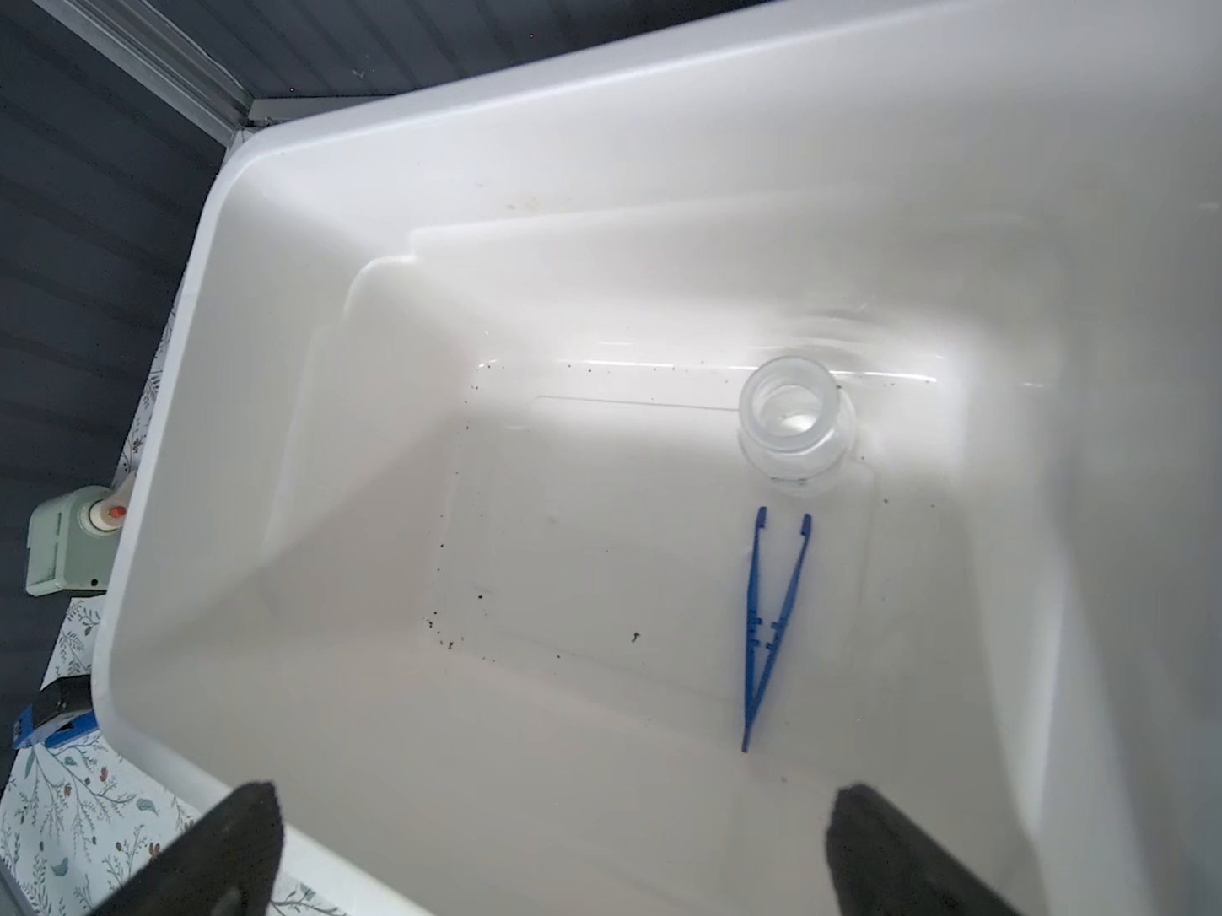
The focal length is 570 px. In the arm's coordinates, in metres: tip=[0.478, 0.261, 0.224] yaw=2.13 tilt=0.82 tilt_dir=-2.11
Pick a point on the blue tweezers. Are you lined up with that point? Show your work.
Blue tweezers: pixel (750, 693)
Going straight down, the gripper lands at: (738, 702)
Error right in the image ≈ 0.007 m
Error up in the image ≈ 0.004 m
Image right, in the arm's axes = (cos(yaw), sin(yaw)) = (cos(2.13), sin(2.13)) = (-0.531, 0.848)
Image up, in the arm's axes = (-sin(yaw), cos(yaw)) = (-0.848, -0.531)
Move = error right × image right + error up × image up = 0.007 × (-0.531, 0.848) + 0.004 × (-0.848, -0.531) = (-0.007, 0.004) m
Target = tip + move = (0.478, 0.261) + (-0.007, 0.004) = (0.471, 0.265) m
Length of the move = √((-0.007)² + 0.004²) = 0.008 m
Lined up (within 0.02 m)? 0.008 < 0.02, so yes
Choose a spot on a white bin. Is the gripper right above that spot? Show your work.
White bin: pixel (1020, 205)
Going straight down, the gripper lands at: (738, 702)
Error right in the image ≈ 0.106 m
Error up in the image ≈ 0.139 m
Image right, in the arm's axes = (cos(yaw), sin(yaw)) = (cos(2.13), sin(2.13)) = (-0.531, 0.848)
Image up, in the arm's axes = (-sin(yaw), cos(yaw)) = (-0.848, -0.531)
Move = error right × image right + error up × image up = 0.106 × (-0.531, 0.848) + 0.139 × (-0.848, -0.531) = (-0.174, 0.016) m
Target = tip + move = (0.478, 0.261) + (-0.174, 0.016) = (0.304, 0.277) m
Length of the move = √((-0.174)² + 0.016²) = 0.175 m
Lined up (within 0.02 m)? 0.175 ≥ 0.02, so no
